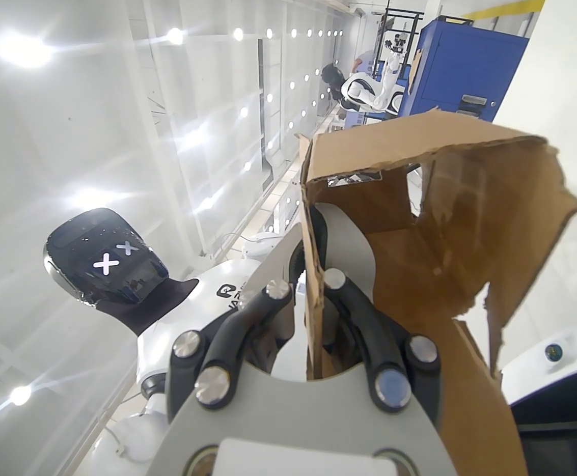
Question: how far is pixel (553, 67) from pixel (42, 223) in real life
Answer in a sentence.
Answer: From pixel (42, 223) to pixel (553, 67) it is 402.6 cm.

Question: So how far away from us is pixel (488, 65) in this picture? Answer in a sentence.
Answer: The distance between the lens and pixel (488, 65) is 85.8 cm.

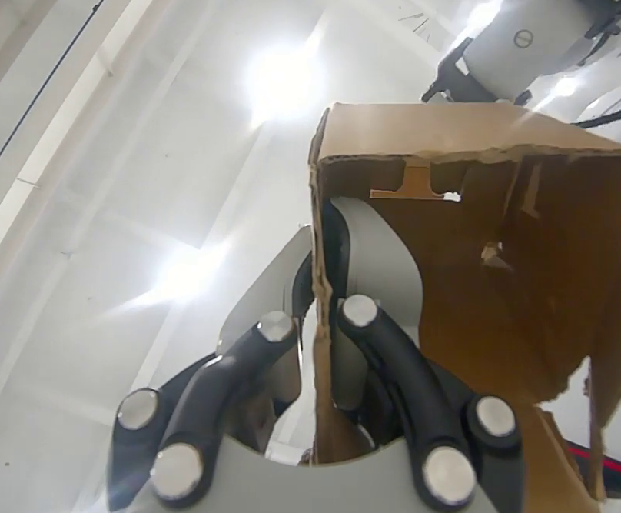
Question: how far is pixel (126, 278) from pixel (100, 408) in real life
Answer in a sentence.
Answer: From pixel (100, 408) to pixel (126, 278) it is 153.6 cm.

Question: So how far away from us is pixel (126, 278) in this picture? Answer in a sentence.
Answer: The distance between the lens and pixel (126, 278) is 400.2 cm.

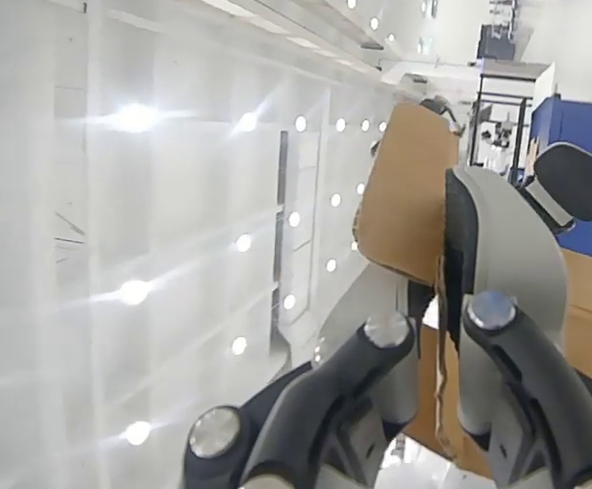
Question: how far is pixel (477, 414) from pixel (350, 351) in real life
Answer in a sentence.
Answer: From pixel (350, 351) to pixel (477, 414) it is 3.0 cm.

Question: So how far away from us is pixel (477, 414) in this picture? Answer in a sentence.
Answer: The distance between the lens and pixel (477, 414) is 9.0 cm.

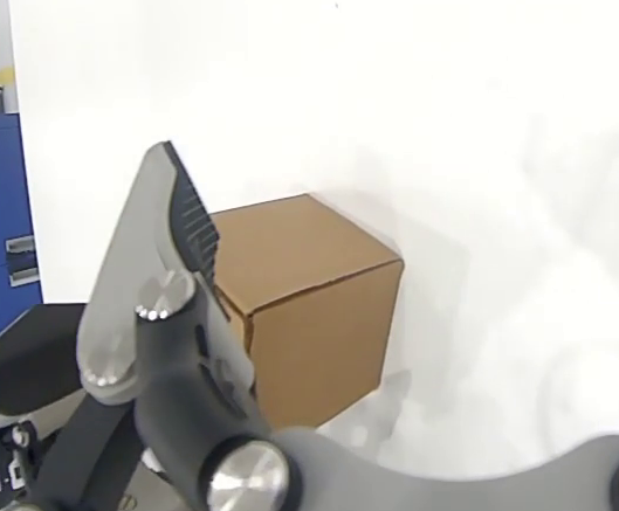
Question: how far is pixel (495, 319) from pixel (348, 249) in real life
Answer in a sentence.
Answer: From pixel (348, 249) to pixel (495, 319) it is 7.2 cm.

Question: So how far away from us is pixel (530, 52) in this picture? Answer in a sentence.
Answer: The distance between the lens and pixel (530, 52) is 19.1 cm.

